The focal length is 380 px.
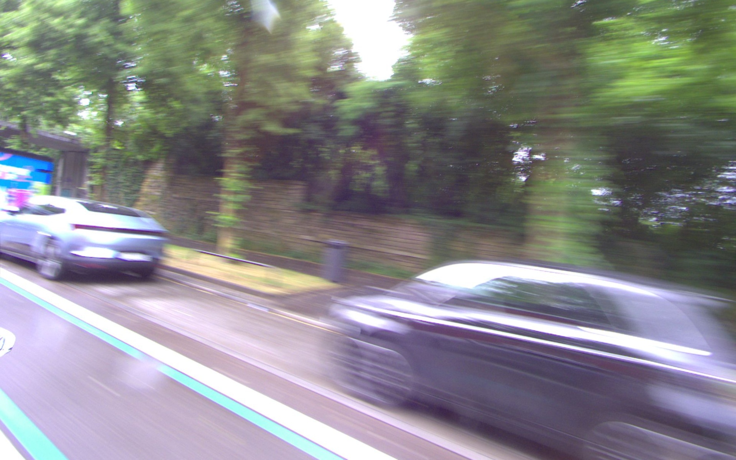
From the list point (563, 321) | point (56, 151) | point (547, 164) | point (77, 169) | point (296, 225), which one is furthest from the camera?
point (56, 151)

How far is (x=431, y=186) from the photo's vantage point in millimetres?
13109

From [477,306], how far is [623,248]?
8478mm

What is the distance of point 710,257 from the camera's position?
34.6 ft

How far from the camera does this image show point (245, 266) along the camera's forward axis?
10.3 m

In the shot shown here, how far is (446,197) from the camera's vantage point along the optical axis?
13.8 meters

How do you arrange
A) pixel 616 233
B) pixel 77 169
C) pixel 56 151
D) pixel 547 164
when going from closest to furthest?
1. pixel 547 164
2. pixel 616 233
3. pixel 77 169
4. pixel 56 151

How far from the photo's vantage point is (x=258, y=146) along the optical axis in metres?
18.4

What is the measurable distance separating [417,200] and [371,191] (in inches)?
80.4

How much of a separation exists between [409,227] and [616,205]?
6.13 meters

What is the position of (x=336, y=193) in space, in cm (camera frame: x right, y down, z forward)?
(-142, -194, 1603)

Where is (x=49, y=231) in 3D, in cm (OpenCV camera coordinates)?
(-600, -15, 708)

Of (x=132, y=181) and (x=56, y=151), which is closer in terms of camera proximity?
(x=132, y=181)

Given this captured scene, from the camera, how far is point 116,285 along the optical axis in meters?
7.42

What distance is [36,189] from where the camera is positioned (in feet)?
35.6

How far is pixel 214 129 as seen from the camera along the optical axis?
17.9 meters

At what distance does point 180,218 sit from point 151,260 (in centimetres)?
1387

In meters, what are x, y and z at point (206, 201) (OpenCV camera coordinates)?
(-8.39, -1.94, 19.38)

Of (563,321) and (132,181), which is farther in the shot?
(132,181)

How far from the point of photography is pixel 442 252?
12.3 metres

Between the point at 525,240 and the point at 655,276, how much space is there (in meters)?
3.19

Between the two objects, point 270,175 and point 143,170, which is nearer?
point 270,175

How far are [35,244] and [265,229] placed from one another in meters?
9.58
